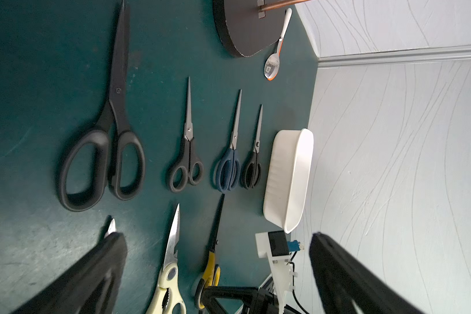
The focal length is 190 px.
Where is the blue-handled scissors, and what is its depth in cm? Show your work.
Location: (228, 170)
Endpoints: (225, 192), (236, 108)
Apparent size = √((236 - 225)² + (192 - 108)²) = 85 px
Actual size ≈ 13.7 cm
Depth = focal length × actual size / apparent size = 190 × 13.7 / 85 = 30.6 cm
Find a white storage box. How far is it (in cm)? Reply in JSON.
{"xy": [293, 142], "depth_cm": 45.1}
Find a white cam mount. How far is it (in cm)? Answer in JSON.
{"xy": [272, 248], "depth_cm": 29.5}
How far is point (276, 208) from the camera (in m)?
0.453
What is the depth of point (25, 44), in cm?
13.0
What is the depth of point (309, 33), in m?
0.623
